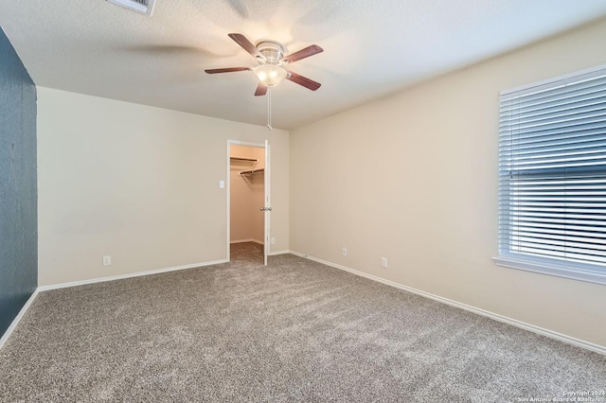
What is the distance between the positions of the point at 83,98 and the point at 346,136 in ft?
11.8

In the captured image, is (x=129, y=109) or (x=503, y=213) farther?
(x=129, y=109)

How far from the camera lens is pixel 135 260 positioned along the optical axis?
12.7 ft

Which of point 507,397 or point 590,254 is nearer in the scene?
point 507,397

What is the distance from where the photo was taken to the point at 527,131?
236cm

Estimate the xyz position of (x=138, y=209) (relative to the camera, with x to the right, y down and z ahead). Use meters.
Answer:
(-2.39, 0.12, 3.91)

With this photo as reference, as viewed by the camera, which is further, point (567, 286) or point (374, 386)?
point (567, 286)

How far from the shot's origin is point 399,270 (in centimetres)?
340

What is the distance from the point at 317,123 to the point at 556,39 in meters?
3.10

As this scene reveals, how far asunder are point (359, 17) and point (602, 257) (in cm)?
255

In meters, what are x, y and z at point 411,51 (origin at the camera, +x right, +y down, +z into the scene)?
(0.97, -1.34, 2.41)

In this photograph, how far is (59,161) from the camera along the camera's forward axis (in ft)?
11.1

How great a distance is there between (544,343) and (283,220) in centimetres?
409

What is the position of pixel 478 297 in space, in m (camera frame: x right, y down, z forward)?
(1.74, 0.95, 2.66)

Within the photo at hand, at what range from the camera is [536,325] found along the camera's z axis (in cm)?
230

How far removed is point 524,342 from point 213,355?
7.96 feet

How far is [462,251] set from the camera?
278 centimetres

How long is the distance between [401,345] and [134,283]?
331 cm

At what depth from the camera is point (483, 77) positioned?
2604 millimetres

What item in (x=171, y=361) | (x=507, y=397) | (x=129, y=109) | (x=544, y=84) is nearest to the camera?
(x=507, y=397)

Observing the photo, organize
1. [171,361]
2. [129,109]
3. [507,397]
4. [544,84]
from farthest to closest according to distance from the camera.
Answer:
[129,109]
[544,84]
[171,361]
[507,397]

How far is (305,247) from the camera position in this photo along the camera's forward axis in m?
5.05

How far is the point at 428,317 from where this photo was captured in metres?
2.59
